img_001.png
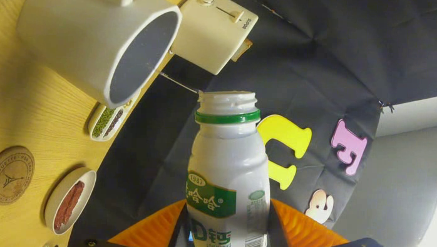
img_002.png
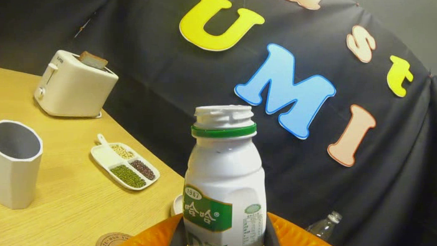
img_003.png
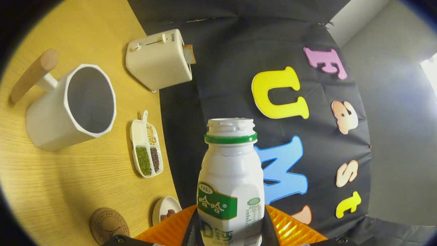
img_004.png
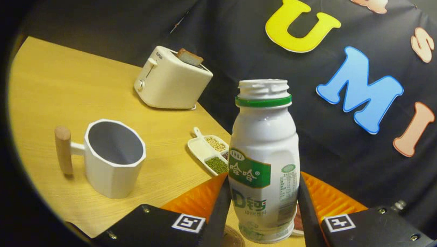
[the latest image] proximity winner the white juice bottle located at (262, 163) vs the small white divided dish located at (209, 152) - The white juice bottle.
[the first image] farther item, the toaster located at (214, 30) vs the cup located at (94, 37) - The toaster.
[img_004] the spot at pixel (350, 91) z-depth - 585 millimetres.
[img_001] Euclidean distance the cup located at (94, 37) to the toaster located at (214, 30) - 427 millimetres.
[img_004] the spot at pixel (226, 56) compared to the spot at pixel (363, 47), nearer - The spot at pixel (363, 47).
